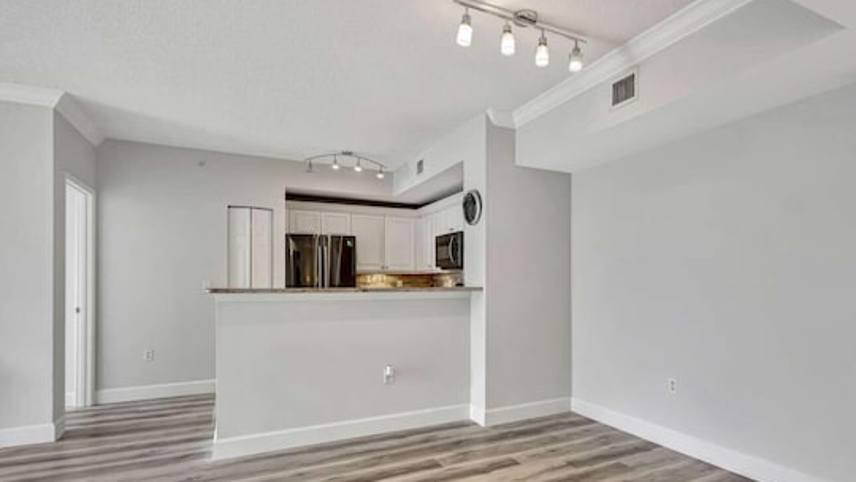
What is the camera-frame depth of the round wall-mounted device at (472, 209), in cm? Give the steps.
Opposite edges: (472, 189), (472, 225)
True size parallel to the image plane ≈ 33.1 cm
Size in pixels = 225 - 189 = 36 px
Focal length ≈ 480 px
Distance from the camera = focal length · true size / size in pixels = 480 · 33.1 / 36 = 441.3 cm
